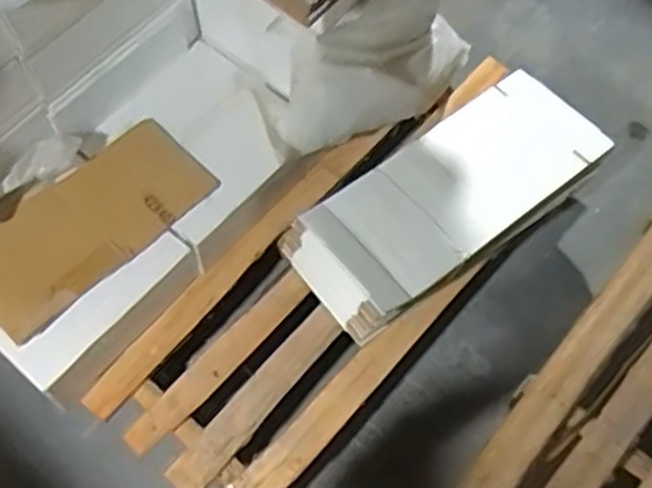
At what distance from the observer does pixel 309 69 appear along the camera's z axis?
1167mm

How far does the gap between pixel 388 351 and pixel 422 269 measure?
149mm

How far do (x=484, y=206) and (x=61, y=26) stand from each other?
2.388 feet

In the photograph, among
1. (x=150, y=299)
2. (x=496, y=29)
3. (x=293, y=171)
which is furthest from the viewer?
(x=496, y=29)

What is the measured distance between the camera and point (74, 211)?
122.5 centimetres

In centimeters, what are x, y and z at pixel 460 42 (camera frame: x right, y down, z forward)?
(26.7, -40.1, 149.0)

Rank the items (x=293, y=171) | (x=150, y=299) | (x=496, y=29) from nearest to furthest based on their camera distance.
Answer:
(x=150, y=299), (x=293, y=171), (x=496, y=29)

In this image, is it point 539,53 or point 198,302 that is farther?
point 539,53

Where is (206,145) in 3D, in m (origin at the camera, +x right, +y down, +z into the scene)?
(-0.208, -0.170, 1.284)

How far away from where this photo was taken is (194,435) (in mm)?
1191

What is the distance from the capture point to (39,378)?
1111mm

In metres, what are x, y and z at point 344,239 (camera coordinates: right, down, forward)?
(0.031, -0.008, 1.266)

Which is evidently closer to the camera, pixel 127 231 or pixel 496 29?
pixel 127 231

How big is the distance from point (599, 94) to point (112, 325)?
3.574 ft

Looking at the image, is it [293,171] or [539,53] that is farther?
[539,53]

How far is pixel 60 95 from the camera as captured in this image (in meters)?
1.20

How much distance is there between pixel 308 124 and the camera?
4.178ft

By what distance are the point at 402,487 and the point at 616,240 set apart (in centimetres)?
63.8

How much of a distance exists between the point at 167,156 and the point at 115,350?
34.1cm

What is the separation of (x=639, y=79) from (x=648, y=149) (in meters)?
0.16

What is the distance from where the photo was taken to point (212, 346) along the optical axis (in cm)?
125.1

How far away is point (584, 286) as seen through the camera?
4.608 feet

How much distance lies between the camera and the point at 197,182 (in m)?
1.26
